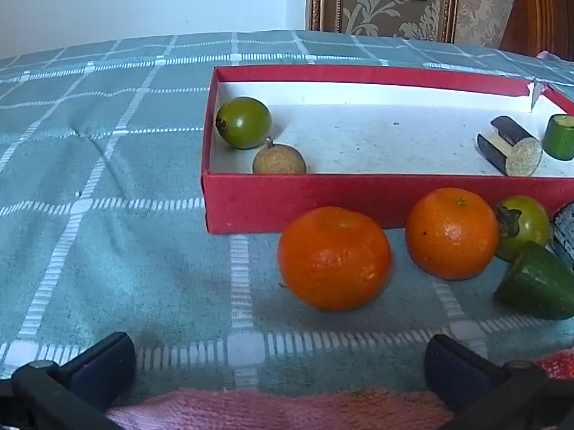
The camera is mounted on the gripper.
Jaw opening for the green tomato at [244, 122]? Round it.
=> 0.03 m
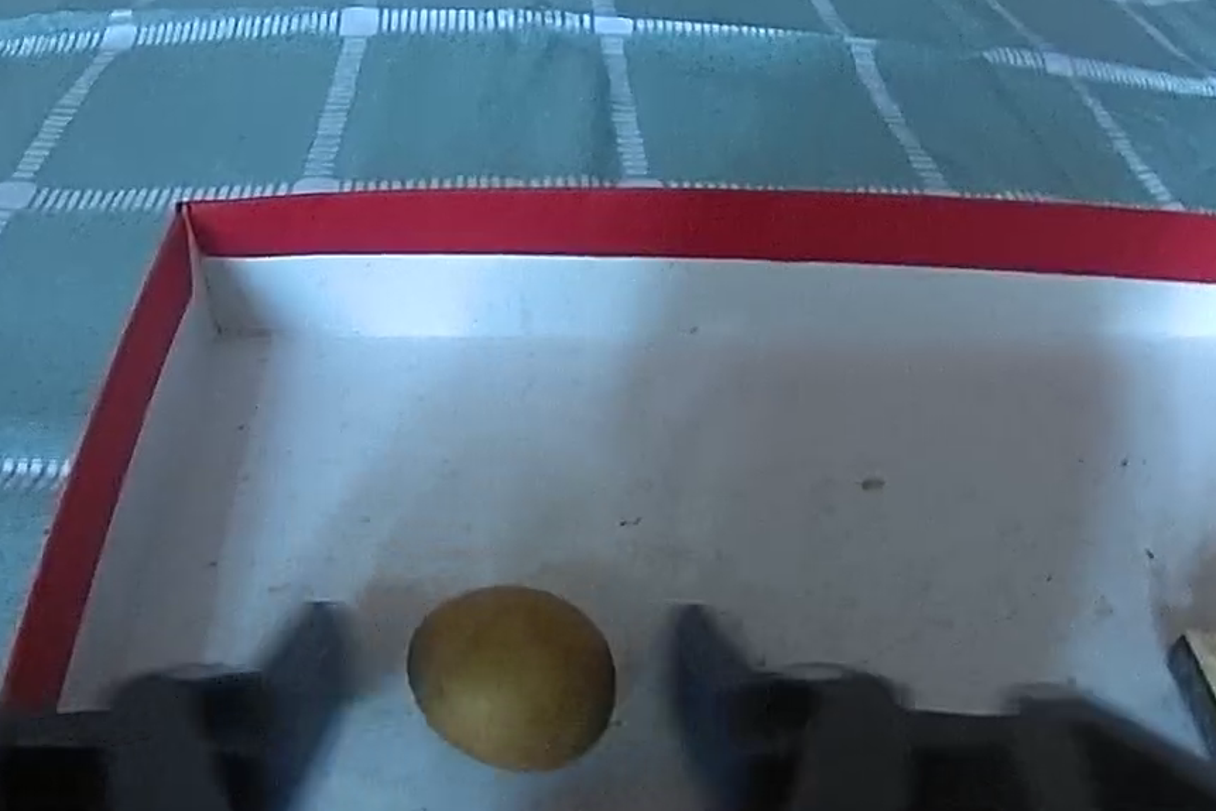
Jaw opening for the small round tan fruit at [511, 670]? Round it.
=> 0.03 m
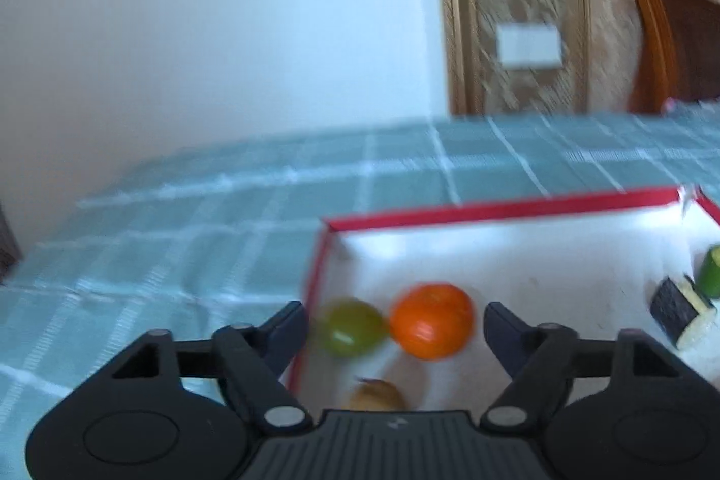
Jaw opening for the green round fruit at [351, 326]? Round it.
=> 0.03 m
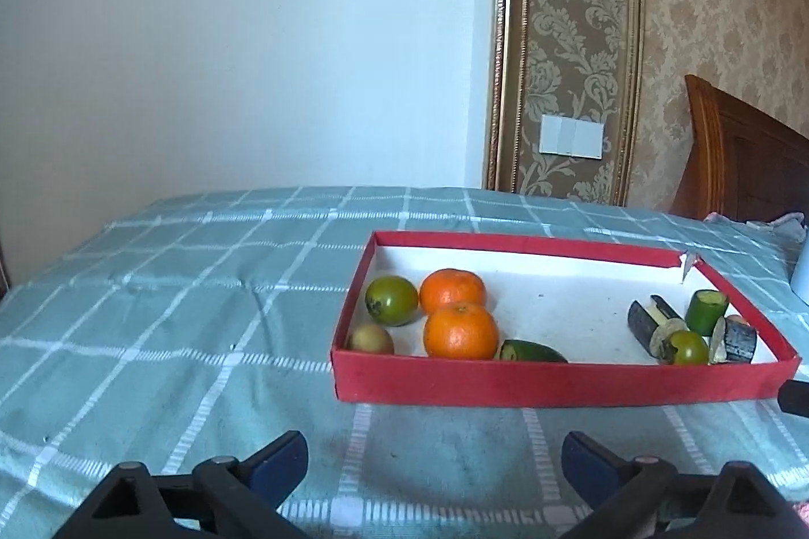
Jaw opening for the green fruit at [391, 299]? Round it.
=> 0.03 m
